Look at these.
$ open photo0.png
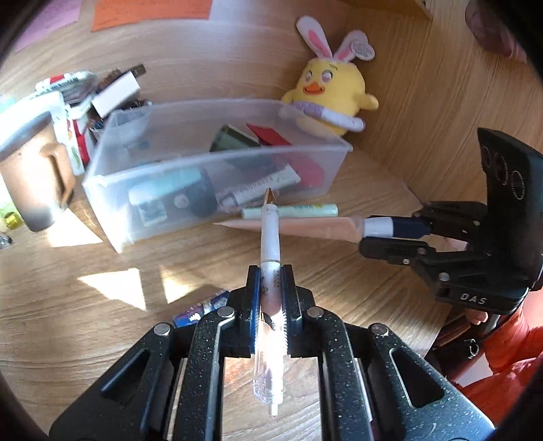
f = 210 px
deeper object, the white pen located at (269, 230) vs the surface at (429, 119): surface at (429, 119)
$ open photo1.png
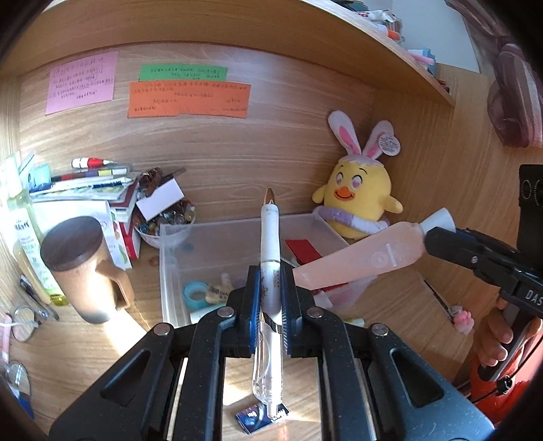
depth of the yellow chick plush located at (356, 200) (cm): 38.1
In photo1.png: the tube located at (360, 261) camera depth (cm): 14.1
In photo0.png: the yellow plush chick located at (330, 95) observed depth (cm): 31.6
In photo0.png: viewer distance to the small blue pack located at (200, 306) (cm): 13.2
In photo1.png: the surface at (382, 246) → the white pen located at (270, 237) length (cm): 8.0
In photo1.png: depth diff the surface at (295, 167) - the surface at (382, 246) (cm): 31.1
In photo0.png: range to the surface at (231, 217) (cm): 20.7
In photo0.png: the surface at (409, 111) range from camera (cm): 29.8
